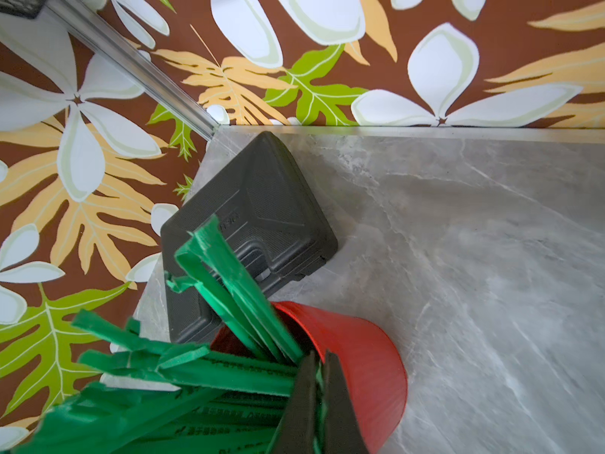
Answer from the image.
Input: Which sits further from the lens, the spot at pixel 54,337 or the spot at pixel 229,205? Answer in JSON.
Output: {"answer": "spot at pixel 54,337"}
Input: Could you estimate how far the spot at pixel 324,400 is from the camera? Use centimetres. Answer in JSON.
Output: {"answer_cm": 7.3}
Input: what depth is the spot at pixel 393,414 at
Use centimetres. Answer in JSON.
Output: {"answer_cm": 20.3}
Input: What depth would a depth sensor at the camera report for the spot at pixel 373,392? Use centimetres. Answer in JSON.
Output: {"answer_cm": 17.2}
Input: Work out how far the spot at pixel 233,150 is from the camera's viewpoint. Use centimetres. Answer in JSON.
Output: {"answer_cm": 49.4}
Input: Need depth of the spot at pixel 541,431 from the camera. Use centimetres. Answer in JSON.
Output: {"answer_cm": 18.0}
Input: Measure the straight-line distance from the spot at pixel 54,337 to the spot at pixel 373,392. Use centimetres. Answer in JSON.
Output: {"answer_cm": 55.5}
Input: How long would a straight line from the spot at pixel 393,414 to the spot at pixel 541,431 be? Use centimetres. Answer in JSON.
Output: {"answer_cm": 10.4}
